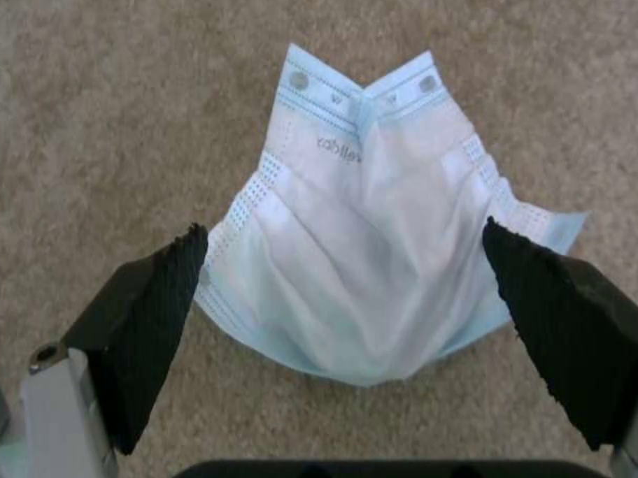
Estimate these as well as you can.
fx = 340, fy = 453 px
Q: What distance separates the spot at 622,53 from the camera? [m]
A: Somewhere near 0.147m.
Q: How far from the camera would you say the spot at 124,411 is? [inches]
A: It's about 3.0in away.
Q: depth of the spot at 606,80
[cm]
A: The camera is 14.6cm from the spot at 606,80.
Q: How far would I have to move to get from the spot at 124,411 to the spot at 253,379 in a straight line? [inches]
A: Straight line: 2.7in.
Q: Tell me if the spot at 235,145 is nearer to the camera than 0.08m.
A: nope
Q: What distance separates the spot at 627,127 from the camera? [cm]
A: 14.2cm from the camera.
